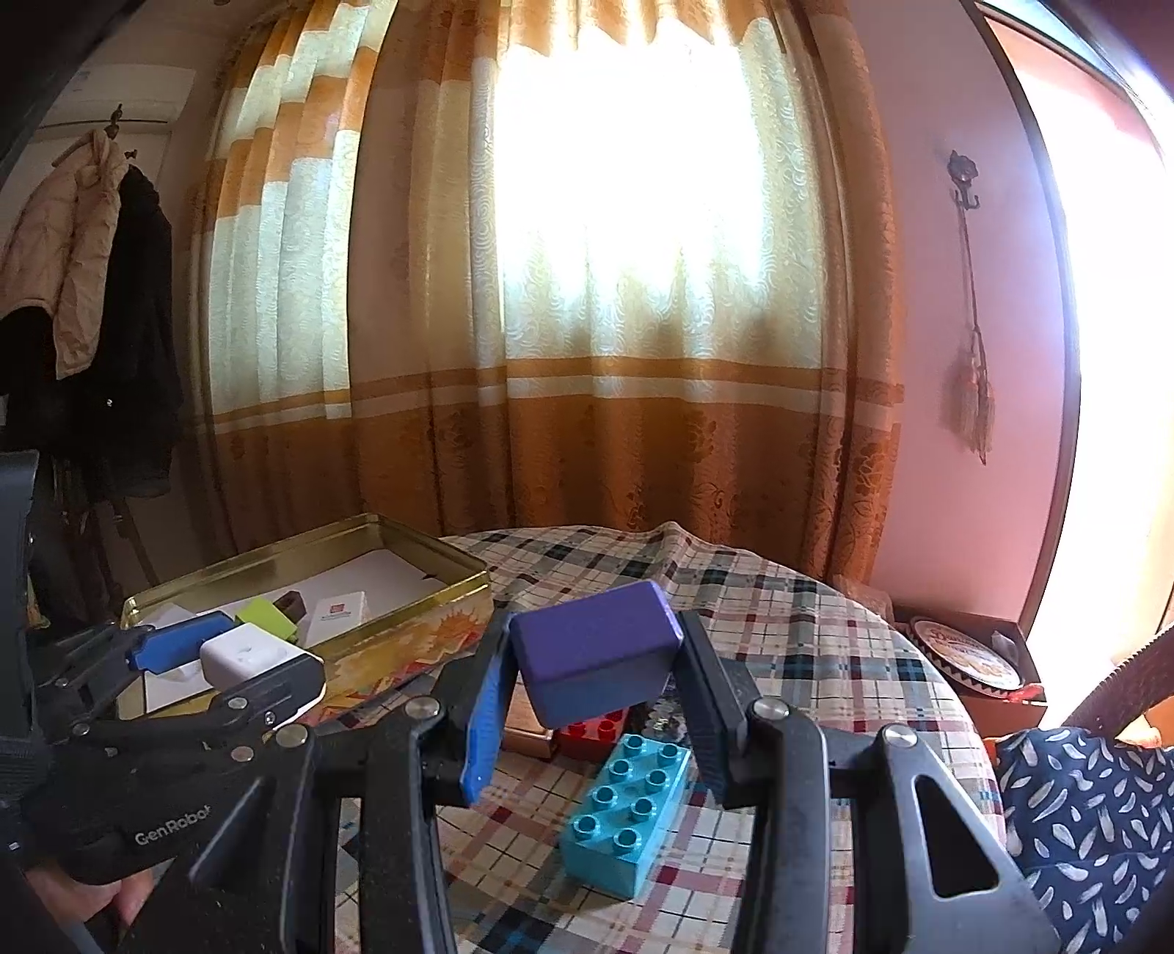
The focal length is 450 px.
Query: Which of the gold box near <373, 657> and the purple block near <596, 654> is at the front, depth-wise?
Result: purple block
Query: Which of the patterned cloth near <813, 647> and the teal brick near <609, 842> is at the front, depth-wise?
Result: teal brick
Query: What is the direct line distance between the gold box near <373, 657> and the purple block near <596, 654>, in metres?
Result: 0.205
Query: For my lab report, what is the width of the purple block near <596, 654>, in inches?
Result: 1.4
